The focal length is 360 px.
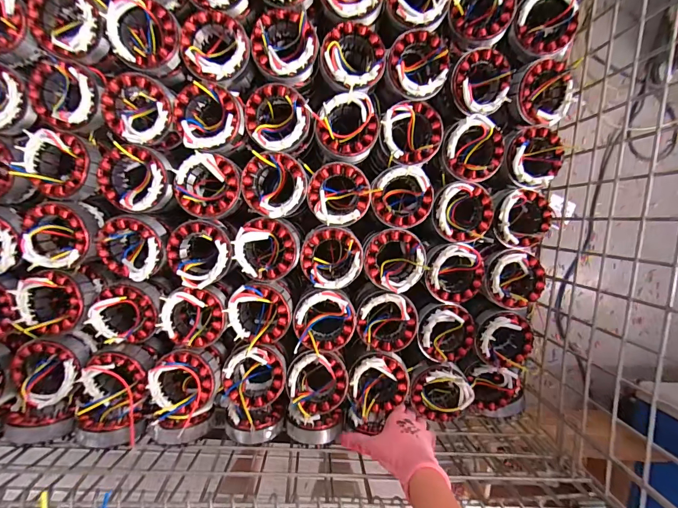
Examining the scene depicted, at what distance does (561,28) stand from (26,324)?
0.818 metres

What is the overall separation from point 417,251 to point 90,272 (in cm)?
46.6

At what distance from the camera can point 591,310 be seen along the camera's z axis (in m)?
0.921

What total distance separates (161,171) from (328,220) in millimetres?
226

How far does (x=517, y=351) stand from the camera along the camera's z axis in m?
0.545

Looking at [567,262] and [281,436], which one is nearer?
[281,436]

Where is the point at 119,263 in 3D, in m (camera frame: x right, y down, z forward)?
(-0.298, 0.013, 0.495)

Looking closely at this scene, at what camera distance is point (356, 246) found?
1.676ft

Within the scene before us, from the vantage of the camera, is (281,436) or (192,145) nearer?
(192,145)

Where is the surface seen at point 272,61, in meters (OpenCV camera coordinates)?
(-0.085, -0.250, 0.469)

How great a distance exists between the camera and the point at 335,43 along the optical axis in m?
0.475

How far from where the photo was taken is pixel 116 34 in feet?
1.495

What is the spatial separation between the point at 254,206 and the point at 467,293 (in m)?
0.327

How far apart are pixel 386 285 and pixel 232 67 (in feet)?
1.149

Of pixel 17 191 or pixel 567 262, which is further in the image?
pixel 567 262

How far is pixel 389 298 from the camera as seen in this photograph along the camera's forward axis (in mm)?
501

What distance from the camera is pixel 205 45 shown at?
1.678 feet

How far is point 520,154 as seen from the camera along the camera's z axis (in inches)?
19.87

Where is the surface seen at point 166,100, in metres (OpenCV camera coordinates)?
(-0.223, -0.200, 0.473)

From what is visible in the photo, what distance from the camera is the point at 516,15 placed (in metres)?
0.496

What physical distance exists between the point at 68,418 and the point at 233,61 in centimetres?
52.8
